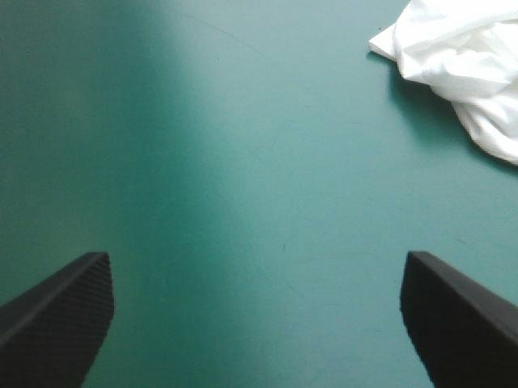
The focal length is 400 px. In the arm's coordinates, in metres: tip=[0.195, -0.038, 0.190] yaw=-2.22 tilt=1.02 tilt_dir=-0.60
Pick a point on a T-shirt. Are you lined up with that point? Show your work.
T-shirt: pixel (470, 73)
Spot straight below the gripper: (279, 373)
Gap right in the image ≈ 0.158 m
Gap up in the image ≈ 0.197 m
Image right, in the arm's axes = (cos(yaw), sin(yaw)) = (cos(-2.22), sin(-2.22)) = (-0.605, -0.797)
Image up, in the arm's axes = (-sin(yaw), cos(yaw)) = (0.797, -0.605)
Move = gap right * image right + gap up * image up = 0.158 * (-0.605, -0.797) + 0.197 * (0.797, -0.605) = (0.061, -0.245) m
Target = tip + move = (0.195, -0.038) + (0.061, -0.245) = (0.256, -0.283) m
Distance to move = sqrt(0.061^2 + (-0.245)^2) = 0.252 m
Lined up (within 0.02 m)? 0.252 >= 0.02, so no
